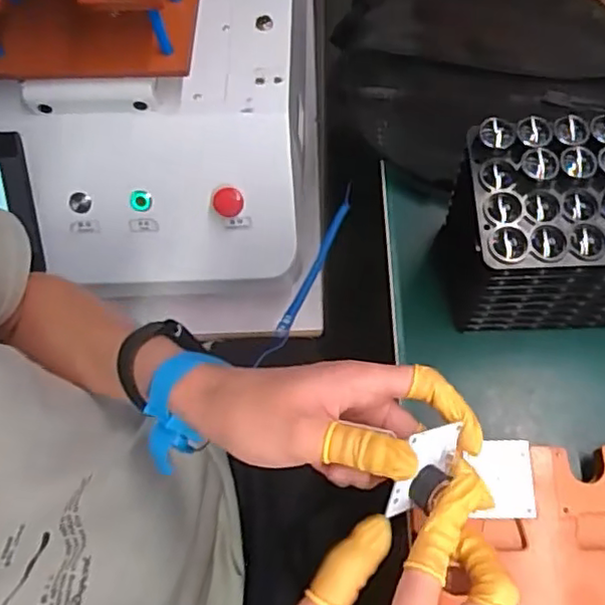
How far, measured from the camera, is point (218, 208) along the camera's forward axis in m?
0.616

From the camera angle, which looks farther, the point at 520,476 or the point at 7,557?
the point at 520,476

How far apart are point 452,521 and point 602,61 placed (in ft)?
1.354

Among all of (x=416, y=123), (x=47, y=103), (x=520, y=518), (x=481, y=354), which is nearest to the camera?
(x=520, y=518)

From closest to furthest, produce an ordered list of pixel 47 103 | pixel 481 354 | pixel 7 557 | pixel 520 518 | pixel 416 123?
pixel 7 557 → pixel 520 518 → pixel 481 354 → pixel 416 123 → pixel 47 103

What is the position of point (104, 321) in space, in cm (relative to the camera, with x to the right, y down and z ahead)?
(-12.8, 1.0, 43.5)

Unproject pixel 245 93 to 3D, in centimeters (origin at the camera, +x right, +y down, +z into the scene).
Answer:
(-5.5, -20.3, 60.2)

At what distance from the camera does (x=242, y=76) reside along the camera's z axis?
0.609 m

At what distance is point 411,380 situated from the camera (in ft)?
1.134

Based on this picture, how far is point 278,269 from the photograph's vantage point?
65.7cm

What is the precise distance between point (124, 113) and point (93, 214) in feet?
0.353

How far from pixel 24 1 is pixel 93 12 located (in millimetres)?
59

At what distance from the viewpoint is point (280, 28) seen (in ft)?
2.061

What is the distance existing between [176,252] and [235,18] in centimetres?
25.0

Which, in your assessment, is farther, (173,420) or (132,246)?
(132,246)

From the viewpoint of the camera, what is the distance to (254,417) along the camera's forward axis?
0.338 meters

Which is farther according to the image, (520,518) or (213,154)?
(213,154)

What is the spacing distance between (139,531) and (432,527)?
20.9 cm

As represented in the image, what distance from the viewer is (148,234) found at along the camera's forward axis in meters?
0.655

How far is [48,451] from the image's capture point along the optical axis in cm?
35.4

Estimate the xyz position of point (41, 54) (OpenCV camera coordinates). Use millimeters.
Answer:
(-233, -224, 574)

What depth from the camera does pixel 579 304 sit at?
1.421 ft

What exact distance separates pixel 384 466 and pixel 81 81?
458mm
